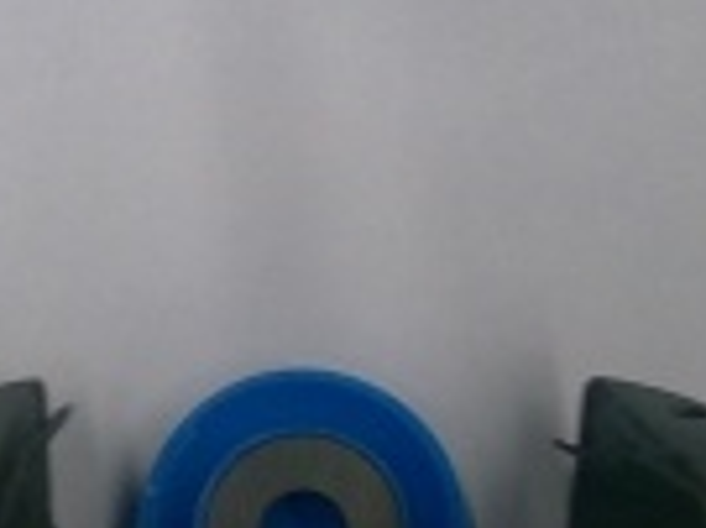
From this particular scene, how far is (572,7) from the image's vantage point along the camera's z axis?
117mm

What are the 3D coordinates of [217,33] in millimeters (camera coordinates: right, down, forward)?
(-14, -22, 112)

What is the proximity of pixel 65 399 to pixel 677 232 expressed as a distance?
0.061 m

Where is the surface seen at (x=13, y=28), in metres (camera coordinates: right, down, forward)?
(-0.033, -0.023, 0.110)

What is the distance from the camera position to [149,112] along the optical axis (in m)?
0.110

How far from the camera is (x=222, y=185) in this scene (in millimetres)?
110

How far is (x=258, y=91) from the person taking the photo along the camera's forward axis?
11.2 cm

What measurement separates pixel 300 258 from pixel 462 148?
0.062 feet

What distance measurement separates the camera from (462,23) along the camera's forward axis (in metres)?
0.115

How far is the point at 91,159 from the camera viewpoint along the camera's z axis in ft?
0.358

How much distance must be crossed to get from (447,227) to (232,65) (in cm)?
2.6

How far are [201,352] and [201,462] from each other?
1.3 cm

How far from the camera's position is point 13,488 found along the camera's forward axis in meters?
0.076

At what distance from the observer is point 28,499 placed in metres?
0.080

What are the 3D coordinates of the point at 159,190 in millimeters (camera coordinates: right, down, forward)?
(-19, -7, 109)

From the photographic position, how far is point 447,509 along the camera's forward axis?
0.331ft

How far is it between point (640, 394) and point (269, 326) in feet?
0.115

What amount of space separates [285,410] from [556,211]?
0.034m
